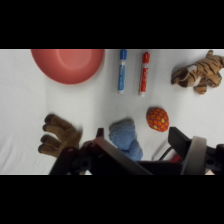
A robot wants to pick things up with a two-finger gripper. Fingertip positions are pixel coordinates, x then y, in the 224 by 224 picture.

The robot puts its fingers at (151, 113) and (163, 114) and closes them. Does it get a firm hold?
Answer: No

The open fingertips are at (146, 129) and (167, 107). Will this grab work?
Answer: Yes

